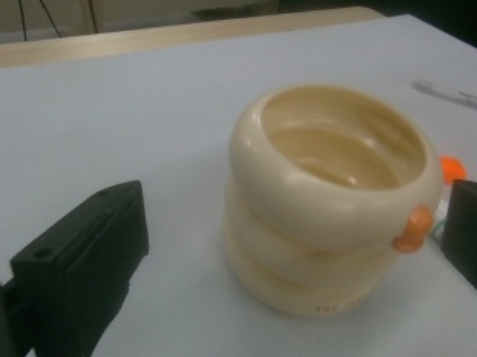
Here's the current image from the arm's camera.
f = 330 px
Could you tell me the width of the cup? Around 9.6 centimeters
